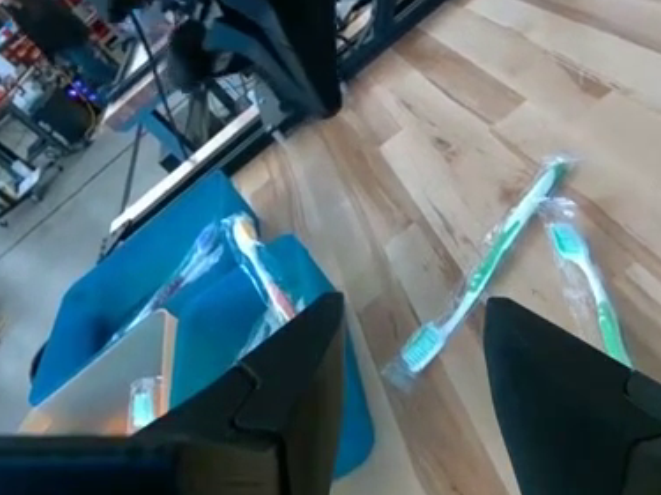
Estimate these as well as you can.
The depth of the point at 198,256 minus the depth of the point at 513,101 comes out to 14.9 centimeters.
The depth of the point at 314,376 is 7.4 centimeters.
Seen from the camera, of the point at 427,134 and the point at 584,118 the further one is the point at 427,134.
